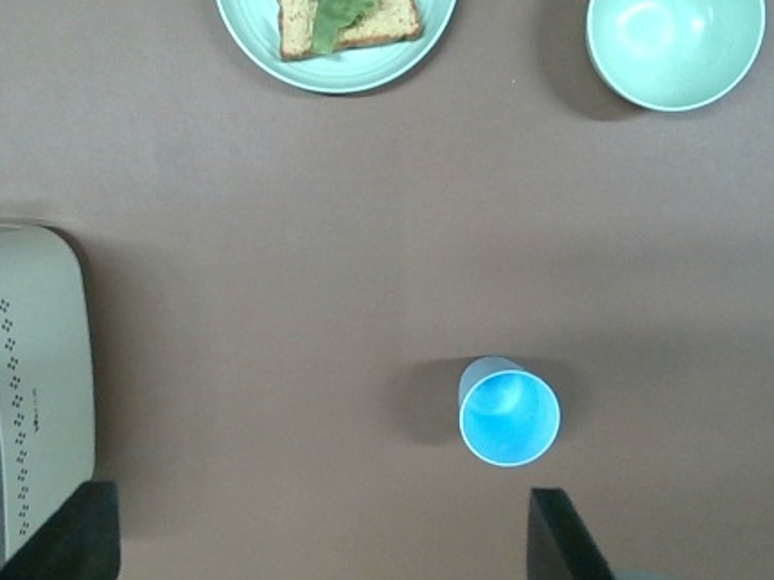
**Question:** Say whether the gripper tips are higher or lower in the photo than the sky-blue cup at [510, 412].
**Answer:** lower

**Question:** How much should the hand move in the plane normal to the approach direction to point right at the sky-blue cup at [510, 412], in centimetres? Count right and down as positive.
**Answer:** [13.0, 10.1]

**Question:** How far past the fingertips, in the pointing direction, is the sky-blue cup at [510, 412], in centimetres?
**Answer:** 41.8

